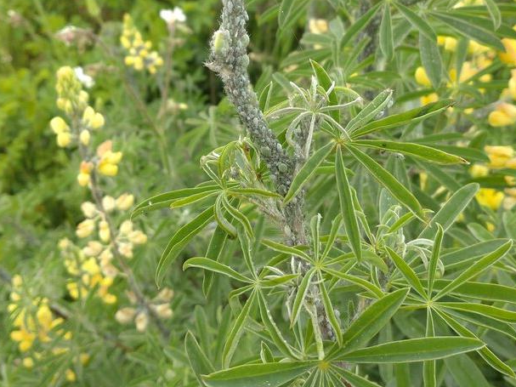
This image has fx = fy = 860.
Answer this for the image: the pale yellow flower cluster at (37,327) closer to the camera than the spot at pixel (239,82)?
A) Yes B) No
B)
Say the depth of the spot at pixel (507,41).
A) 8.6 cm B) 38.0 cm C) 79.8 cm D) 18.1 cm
B)
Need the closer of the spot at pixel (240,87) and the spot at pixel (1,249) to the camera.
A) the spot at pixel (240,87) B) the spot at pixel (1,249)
A)
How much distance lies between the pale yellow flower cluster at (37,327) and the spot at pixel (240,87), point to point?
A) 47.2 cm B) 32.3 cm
B)
